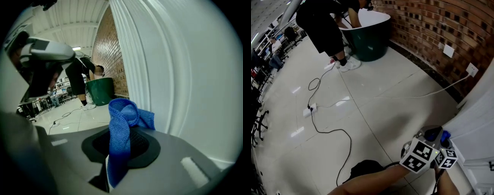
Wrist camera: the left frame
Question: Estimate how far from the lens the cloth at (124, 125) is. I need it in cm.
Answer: 7.9

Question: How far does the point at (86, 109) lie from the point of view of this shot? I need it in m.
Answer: 1.032

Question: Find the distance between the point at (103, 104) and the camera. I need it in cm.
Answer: 116.0

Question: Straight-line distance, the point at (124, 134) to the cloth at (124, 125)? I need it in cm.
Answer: 1.3

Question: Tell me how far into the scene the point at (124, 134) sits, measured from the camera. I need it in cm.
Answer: 7.5

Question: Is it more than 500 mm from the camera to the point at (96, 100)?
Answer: Yes

